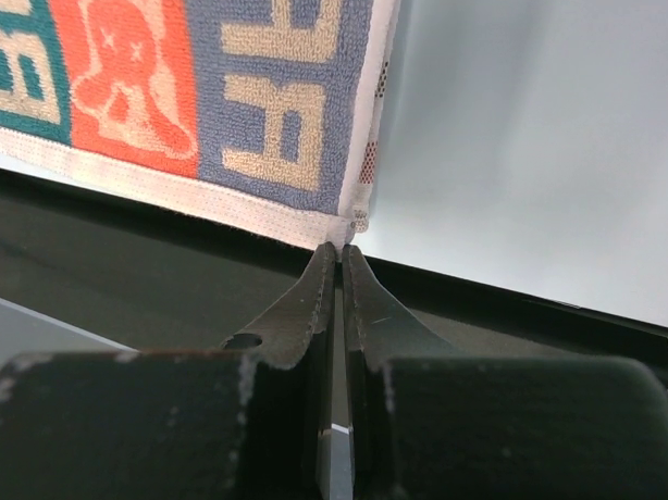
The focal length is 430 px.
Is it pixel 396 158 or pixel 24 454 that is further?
pixel 396 158

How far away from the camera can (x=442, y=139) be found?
140 millimetres

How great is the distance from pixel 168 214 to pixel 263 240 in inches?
2.04

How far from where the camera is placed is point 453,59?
12.6 cm

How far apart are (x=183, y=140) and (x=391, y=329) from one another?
0.500ft

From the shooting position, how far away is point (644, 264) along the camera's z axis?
0.14 m

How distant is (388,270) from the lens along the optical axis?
0.570ft

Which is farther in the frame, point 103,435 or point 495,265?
point 495,265

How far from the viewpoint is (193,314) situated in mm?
240

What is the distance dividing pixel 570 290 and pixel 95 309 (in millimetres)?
276

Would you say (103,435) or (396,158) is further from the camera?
(396,158)

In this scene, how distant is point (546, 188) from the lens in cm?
13.5

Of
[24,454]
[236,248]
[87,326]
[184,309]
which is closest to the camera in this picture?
[24,454]

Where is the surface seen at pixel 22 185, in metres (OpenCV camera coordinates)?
(-0.176, -0.037, 0.240)

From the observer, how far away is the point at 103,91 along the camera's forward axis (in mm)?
199

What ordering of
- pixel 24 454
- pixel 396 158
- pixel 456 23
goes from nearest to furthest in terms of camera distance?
pixel 24 454 → pixel 456 23 → pixel 396 158

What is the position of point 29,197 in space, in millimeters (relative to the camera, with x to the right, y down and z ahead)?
(-174, -30, 243)

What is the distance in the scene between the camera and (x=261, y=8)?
0.463ft

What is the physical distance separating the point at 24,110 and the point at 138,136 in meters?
0.07

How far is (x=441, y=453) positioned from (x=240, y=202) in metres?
0.17

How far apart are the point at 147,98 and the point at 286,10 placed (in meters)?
0.09

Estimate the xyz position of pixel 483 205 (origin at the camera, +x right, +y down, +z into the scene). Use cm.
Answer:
(5.2, -1.5, 14.6)

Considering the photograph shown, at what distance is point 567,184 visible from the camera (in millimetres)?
132
